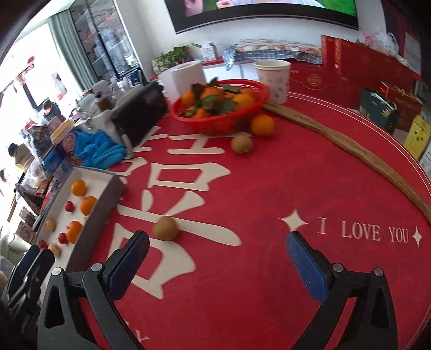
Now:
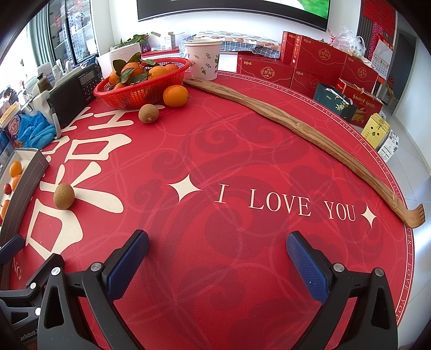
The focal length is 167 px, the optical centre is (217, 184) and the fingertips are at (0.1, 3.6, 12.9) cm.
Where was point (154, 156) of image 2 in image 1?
[261, 190]
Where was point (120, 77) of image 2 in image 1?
[200, 102]
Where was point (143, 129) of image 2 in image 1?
[239, 160]
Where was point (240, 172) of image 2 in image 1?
[333, 206]
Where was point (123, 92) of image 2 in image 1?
[214, 121]
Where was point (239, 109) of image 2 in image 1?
[320, 140]
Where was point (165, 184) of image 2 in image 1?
[277, 219]
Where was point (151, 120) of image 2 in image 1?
[247, 151]
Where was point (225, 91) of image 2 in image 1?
[304, 120]
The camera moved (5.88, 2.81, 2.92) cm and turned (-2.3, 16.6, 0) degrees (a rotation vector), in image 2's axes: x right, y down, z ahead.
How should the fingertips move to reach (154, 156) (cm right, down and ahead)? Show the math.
Match in image 1: (261, 190)
Lens distortion: too large to triangulate
Depth ≈ 16.0 cm
Right of the camera ≈ -6.4 cm
Down from the camera ≈ -2.8 cm
From the fingertips = (right, down, depth) - fingertips = (-6.4, -2.8, 16.0) - (0.1, 3.6, 12.9) = (-6.5, -6.4, 3.1) cm
Between the fingers? no
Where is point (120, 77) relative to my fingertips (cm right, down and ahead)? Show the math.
Match in image 1: (200, 102)
Lens distortion: too large to triangulate
Depth ≈ 19.3 cm
Right of the camera ≈ -15.5 cm
Down from the camera ≈ -17.1 cm
From the fingertips = (right, down, depth) - fingertips = (-15.5, -17.1, 19.3) - (0.1, 3.6, 12.9) = (-15.6, -20.7, 6.4) cm
Between the fingers? no
